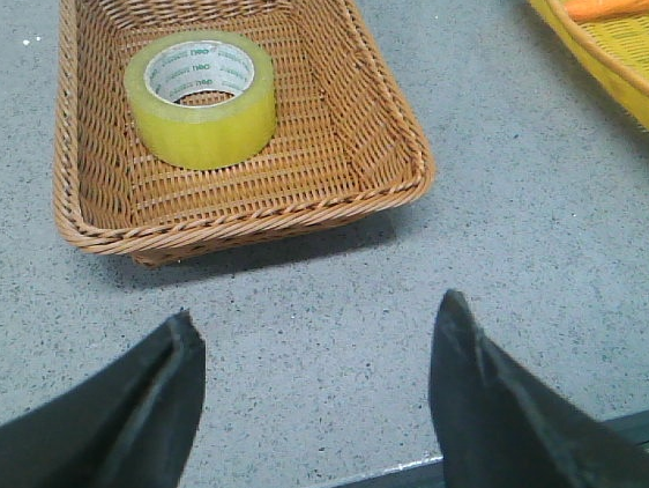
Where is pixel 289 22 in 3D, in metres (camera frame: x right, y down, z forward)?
(-0.035, -0.221, 0.564)

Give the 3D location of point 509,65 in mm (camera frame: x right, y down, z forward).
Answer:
(183, -176, 556)

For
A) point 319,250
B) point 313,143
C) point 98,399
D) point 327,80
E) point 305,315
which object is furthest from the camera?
point 327,80

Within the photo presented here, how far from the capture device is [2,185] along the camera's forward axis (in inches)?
17.13

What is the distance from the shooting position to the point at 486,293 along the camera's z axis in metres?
0.397

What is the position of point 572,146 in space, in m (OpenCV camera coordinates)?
(0.214, -0.084, 0.489)

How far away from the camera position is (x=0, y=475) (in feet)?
0.209

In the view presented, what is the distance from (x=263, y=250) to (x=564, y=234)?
0.746 feet

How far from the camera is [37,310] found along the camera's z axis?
0.374 m

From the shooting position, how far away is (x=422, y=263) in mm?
410

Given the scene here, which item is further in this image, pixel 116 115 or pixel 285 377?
pixel 116 115

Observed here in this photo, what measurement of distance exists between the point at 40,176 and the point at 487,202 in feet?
1.146

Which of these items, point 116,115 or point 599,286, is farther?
point 116,115

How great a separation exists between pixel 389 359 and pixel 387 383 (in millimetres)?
16

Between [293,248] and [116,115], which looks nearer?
[293,248]

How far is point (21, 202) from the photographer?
42.6 cm

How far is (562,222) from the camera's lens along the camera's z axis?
43.8 centimetres

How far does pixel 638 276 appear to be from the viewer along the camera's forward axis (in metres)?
0.410

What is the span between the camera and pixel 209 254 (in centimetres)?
40.6

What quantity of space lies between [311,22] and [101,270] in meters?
0.299

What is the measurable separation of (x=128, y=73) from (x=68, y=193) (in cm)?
12.4

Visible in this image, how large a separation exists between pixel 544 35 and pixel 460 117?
0.561 feet

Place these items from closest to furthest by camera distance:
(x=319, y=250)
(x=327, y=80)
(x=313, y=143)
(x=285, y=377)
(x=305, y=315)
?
1. (x=285, y=377)
2. (x=305, y=315)
3. (x=319, y=250)
4. (x=313, y=143)
5. (x=327, y=80)
